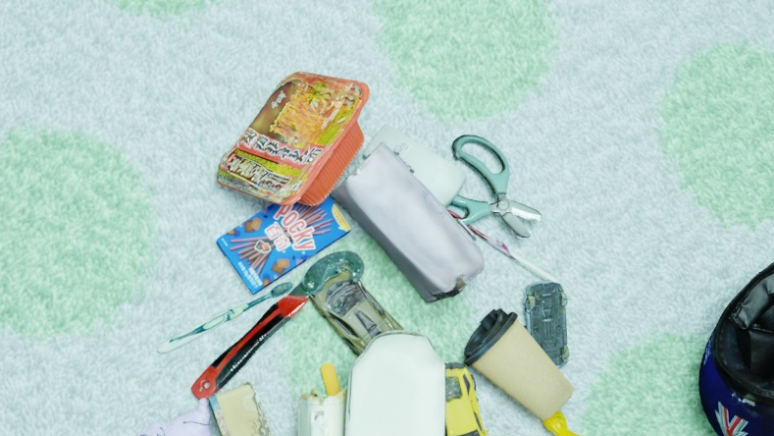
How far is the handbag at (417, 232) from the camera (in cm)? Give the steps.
Opposite edges: (357, 168), (464, 287)
Real span across the line of sight ≈ 19.9 cm
Span in pixels = √((464 − 357)² + (287 − 168)²) = 160 px
Focal length ≈ 900 px
Depth = focal length × real span / span in pixels = 900 × 19.9 / 160 = 111.9 cm
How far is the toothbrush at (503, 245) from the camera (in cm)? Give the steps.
Opposite edges: (449, 211), (555, 282)
Real span across the line of sight ≈ 17.2 cm
Span in pixels = √((555 − 449)² + (282 − 211)²) = 128 px
Depth = focal length × real span / span in pixels = 900 × 17.2 / 128 = 120.9 cm
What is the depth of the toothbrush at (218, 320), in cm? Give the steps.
Opposite edges: (158, 351), (292, 284)
Real span across the line of sight ≈ 19.1 cm
Span in pixels = √((292 − 158)² + (351 − 284)²) = 150 px
Depth = focal length × real span / span in pixels = 900 × 19.1 / 150 = 114.6 cm
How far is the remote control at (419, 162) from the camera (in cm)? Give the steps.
Opposite edges: (373, 136), (459, 190)
Real span across the line of sight ≈ 13.4 cm
Span in pixels = √((459 − 373)² + (190 − 136)²) = 102 px
Depth = focal length × real span / span in pixels = 900 × 13.4 / 102 = 118.2 cm
